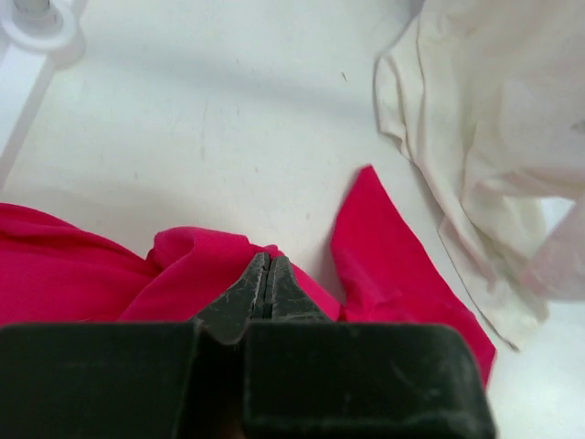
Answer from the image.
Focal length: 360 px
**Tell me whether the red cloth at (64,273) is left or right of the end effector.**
Left

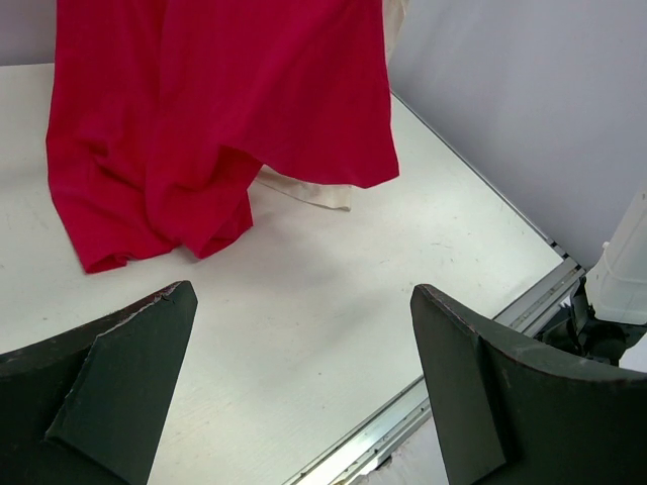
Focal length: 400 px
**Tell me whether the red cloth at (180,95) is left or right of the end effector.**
Left

